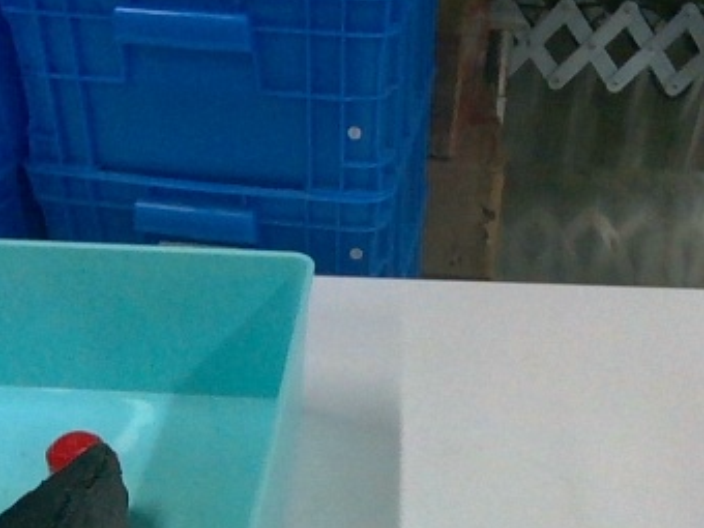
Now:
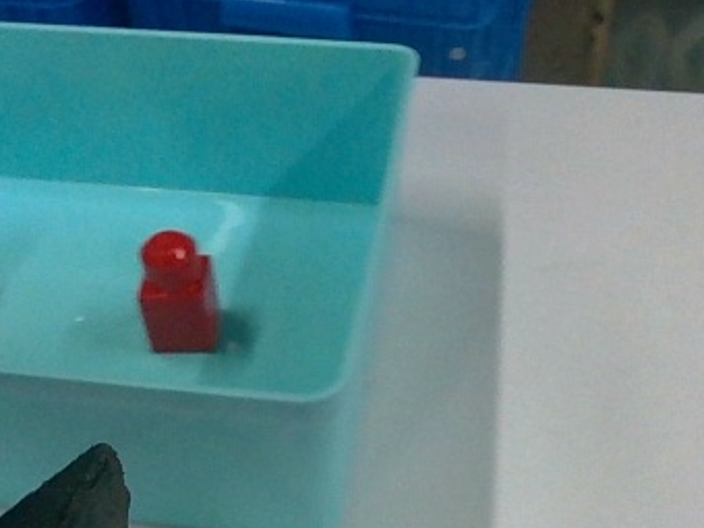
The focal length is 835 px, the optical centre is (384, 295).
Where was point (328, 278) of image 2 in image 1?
[233, 471]
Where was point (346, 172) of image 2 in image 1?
[251, 368]
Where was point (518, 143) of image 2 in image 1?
[414, 335]
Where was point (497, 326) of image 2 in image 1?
[397, 510]
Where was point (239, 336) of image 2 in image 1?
out of view
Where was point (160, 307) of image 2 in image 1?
hidden
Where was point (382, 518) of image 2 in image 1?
out of view
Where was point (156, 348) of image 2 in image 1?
out of view
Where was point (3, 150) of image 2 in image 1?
out of view
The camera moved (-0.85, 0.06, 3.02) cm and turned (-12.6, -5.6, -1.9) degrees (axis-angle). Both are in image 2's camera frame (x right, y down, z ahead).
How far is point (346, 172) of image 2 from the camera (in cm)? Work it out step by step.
In image 1: (251, 368)
Lens distortion: small
Without the rotation = (251, 368) rotated by (12.6, 5.6, 1.9) degrees = (334, 181)
Disparity in x = 334 - 346 = -12 px
Pixels from centre = 334 - 384 = -50 px
Depth = (focal length * move right - pixels from centre * move ahead) / disparity = (835 * (-0.85) - (-50) * 3.02) / (-12) = (-709.75 - (-151)) / (-12) = -558.75 / (-12) = 46.6 cm
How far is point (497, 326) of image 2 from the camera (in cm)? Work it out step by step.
In image 1: (397, 510)
Lens distortion: small
Without the rotation = (397, 510) rotated by (12.6, 5.6, 1.9) degrees = (474, 324)
Disparity in x = 474 - 497 = -23 px
Pixels from centre = 474 - 384 = 90 px
Depth = (focal length * move right - pixels from centre * move ahead) / disparity = (835 * (-0.85) - 90 * 3.02) / (-23) = (-709.75 - 271.8) / (-23) = -981.55 / (-23) = 42.7 cm
